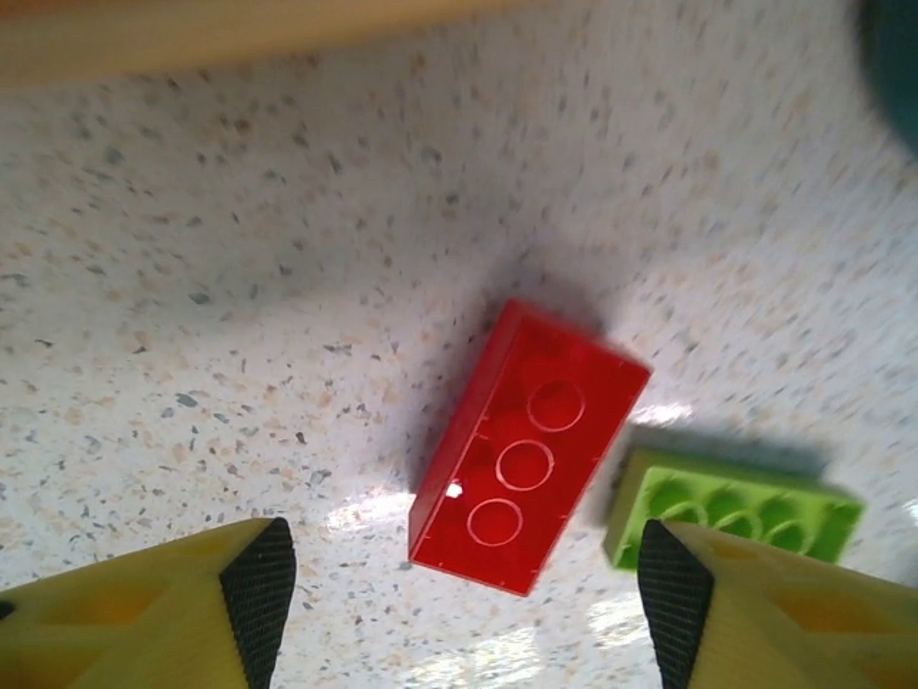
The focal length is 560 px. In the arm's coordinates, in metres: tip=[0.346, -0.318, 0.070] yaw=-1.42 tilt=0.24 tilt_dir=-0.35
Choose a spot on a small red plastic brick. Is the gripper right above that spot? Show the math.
Small red plastic brick: at (528, 447)
Where the gripper would land: (450, 459)
Gap right in the picture ≈ 0.018 m
Gap up in the picture ≈ 0.002 m
Picture right, in the arm's axes = (cos(yaw), sin(yaw)) = (cos(-1.42), sin(-1.42)) = (0.150, -0.989)
Picture up, in the arm's axes = (-sin(yaw), cos(yaw)) = (0.989, 0.150)
Move = gap right · picture right + gap up · picture up = 0.018 · (0.150, -0.989) + 0.002 · (0.989, 0.150) = (0.005, -0.018) m
Goal = tip + move = (0.346, -0.318) + (0.005, -0.018) = (0.351, -0.336) m
Distance to move = √(0.005² + (-0.018)²) = 0.019 m
Lined up (within 0.02 m)? 0.019 < 0.02, so yes
